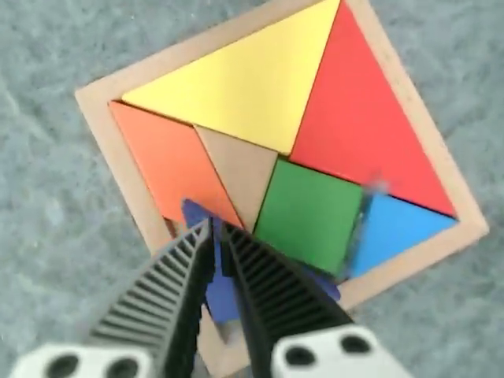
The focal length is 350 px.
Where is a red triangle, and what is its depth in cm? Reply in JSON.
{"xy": [363, 134], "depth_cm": 13.8}
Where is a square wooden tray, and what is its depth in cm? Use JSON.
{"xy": [98, 101], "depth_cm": 13.8}
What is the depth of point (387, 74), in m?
0.141
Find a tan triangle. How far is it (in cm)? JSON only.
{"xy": [240, 172], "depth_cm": 13.6}
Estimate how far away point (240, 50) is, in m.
0.140
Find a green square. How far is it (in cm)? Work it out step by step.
Position in the image: (310, 213)
Endpoints: (264, 201), (352, 233)
Size in pixels = √((352 − 264)² + (233 − 201)²) = 94 px
True size ≈ 3.5 cm
Distance from the camera = focal length × true size / size in pixels = 350 × 3.5 / 94 = 13.0 cm
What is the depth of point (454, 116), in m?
0.150
